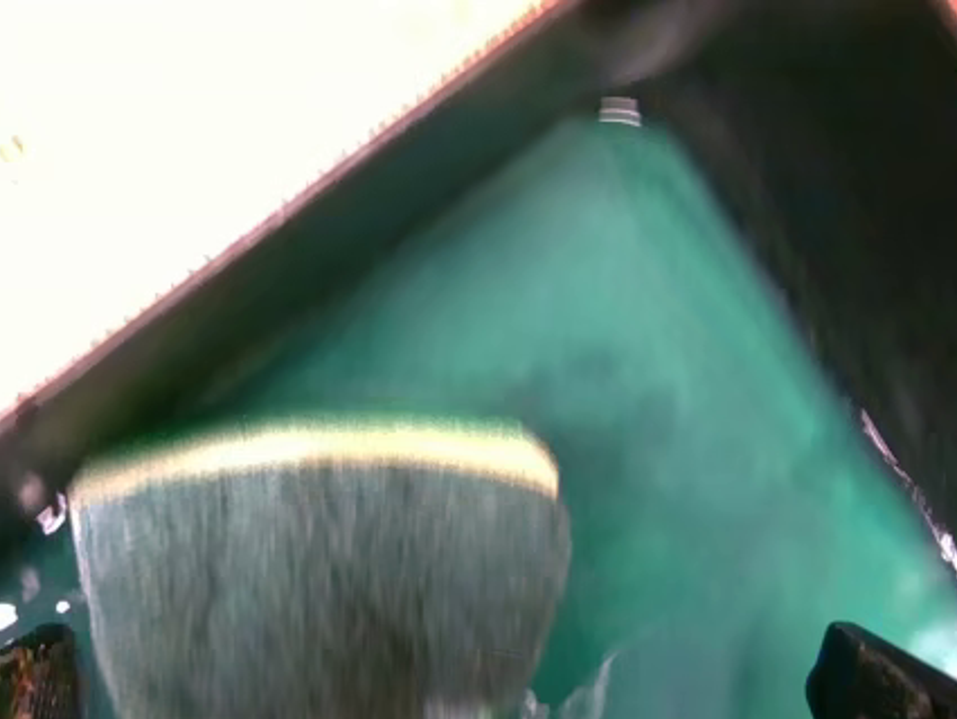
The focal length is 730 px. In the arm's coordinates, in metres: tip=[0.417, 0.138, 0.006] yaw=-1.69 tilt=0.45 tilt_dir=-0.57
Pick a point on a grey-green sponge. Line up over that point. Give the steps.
Grey-green sponge: at (318, 609)
Where the gripper would land: (444, 666)
Offset right in the image ≈ -0.016 m
Offset up in the image ≈ 0.011 m
Image right, in the arm's axes = (cos(yaw), sin(yaw)) = (cos(-1.69), sin(-1.69)) = (-0.119, -0.993)
Image up, in the arm's axes = (-sin(yaw), cos(yaw)) = (0.993, -0.119)
Move = offset right × image right + offset up × image up = -0.016 × (-0.119, -0.993) + 0.011 × (0.993, -0.119) = (0.013, 0.015) m
Target = tip + move = (0.417, 0.138) + (0.013, 0.015) = (0.430, 0.153) m
Length of the move = √(0.013² + 0.015²) = 0.01985 m
Lined up already (within 0.02 m)? 0.01985 < 0.02, so yes
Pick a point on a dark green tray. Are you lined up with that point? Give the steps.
Dark green tray: at (676, 359)
Where the gripper would land: (444, 666)
Offset right in the image ≈ 0.040 m
Offset up in the image ≈ 0.040 m
Image right, in the arm's axes = (cos(yaw), sin(yaw)) = (cos(-1.69), sin(-1.69)) = (-0.119, -0.993)
Image up, in the arm's axes = (-sin(yaw), cos(yaw)) = (0.993, -0.119)
Move = offset right × image right + offset up × image up = 0.040 × (-0.119, -0.993) + 0.040 × (0.993, -0.119) = (0.035, -0.044) m
Target = tip + move = (0.417, 0.138) + (0.035, -0.044) = (0.452, 0.094) m
Length of the move = √(0.035² + (-0.044)²) = 0.056 m
Lined up (within 0.02 m)? 0.056 ≥ 0.02, so no
